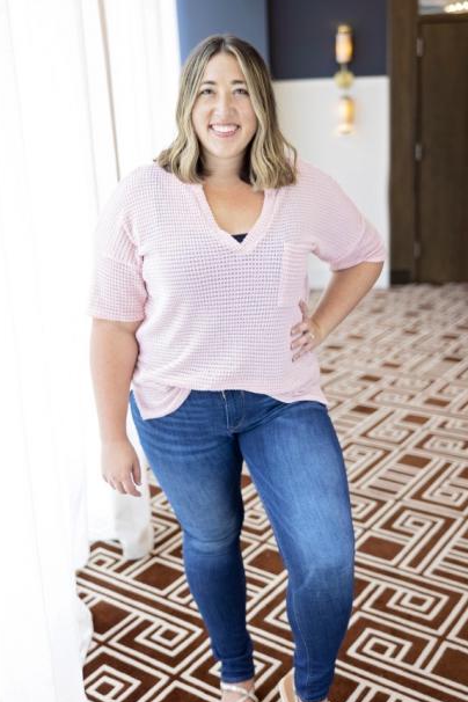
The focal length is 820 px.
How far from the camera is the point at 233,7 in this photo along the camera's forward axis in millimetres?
6178

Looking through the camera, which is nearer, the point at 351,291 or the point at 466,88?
the point at 351,291

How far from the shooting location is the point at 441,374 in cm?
457

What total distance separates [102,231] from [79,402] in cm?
109

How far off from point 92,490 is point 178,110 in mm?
1559

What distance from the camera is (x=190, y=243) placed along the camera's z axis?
1.57 metres

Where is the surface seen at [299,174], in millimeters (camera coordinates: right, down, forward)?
(139, -375, 1728)

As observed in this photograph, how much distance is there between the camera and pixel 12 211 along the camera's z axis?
1640 mm

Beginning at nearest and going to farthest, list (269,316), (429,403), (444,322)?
1. (269,316)
2. (429,403)
3. (444,322)

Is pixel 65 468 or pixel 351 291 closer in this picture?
pixel 351 291

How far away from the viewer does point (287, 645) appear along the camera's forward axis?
7.56 ft

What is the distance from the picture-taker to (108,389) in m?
1.69

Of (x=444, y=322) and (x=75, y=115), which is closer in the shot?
(x=75, y=115)

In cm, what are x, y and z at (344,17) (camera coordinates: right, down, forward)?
(86, -260, 633)

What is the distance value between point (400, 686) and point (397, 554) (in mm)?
669

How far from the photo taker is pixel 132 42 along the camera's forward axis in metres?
2.72

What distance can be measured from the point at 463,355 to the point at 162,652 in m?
3.14

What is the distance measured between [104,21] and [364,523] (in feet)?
6.32

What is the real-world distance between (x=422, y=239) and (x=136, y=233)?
5.49m

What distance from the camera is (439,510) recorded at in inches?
120

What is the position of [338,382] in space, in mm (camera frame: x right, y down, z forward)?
(581, 176, 4514)

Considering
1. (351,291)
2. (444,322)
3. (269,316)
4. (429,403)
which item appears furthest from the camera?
(444,322)

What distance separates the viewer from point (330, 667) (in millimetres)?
1749
